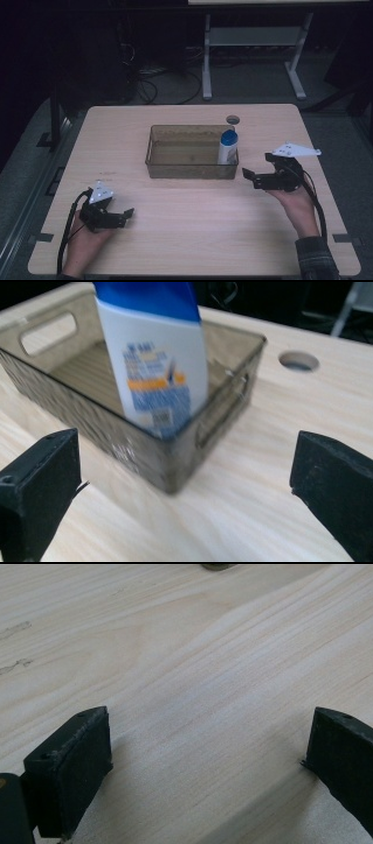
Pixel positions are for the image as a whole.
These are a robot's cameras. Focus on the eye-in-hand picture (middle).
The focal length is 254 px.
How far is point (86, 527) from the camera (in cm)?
20.4
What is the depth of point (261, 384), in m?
0.30
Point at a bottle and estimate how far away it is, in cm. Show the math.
Pixel: (155, 358)
Opposite edges: (112, 365), (202, 343)
Apparent size = sqrt((202 - 112)^2 + (365 - 343)^2) = 93 px
True size ≈ 5.7 cm
Distance = focal length * true size / apparent size = 254 * 5.7 / 93 = 15.6 cm
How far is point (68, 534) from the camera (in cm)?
20.1
